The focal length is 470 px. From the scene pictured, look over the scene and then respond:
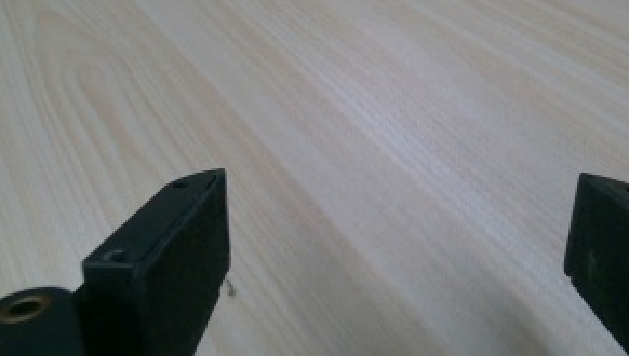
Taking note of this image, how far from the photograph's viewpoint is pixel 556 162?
0.136 metres

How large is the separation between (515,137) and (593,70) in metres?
0.039

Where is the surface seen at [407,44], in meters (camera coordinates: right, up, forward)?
(0.035, 0.050, 0.172)

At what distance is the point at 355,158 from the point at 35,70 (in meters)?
0.147

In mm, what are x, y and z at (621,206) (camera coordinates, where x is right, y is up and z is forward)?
(52, -5, 76)

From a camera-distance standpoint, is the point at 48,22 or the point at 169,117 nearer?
the point at 169,117

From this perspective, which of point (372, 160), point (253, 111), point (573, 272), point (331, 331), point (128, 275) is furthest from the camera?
point (253, 111)

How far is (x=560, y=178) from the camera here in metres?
0.133

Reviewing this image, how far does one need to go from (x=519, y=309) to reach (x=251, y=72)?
123mm

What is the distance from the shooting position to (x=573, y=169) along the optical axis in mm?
134

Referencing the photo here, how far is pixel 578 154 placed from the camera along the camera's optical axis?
0.136m

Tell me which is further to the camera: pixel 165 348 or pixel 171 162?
pixel 171 162

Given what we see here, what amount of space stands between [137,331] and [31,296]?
0.015 metres

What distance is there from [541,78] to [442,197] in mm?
57

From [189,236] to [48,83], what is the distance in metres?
0.159

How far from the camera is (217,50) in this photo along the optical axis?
0.190 m

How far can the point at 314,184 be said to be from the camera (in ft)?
0.492

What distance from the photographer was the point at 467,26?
0.559ft

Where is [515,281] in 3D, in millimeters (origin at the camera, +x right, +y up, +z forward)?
(54, -28, 122)

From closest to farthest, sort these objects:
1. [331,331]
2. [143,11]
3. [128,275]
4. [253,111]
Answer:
[128,275] < [331,331] < [253,111] < [143,11]

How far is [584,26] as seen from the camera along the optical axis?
15.9 cm

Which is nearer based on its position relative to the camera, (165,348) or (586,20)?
(165,348)

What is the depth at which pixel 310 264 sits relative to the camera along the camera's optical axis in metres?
0.137
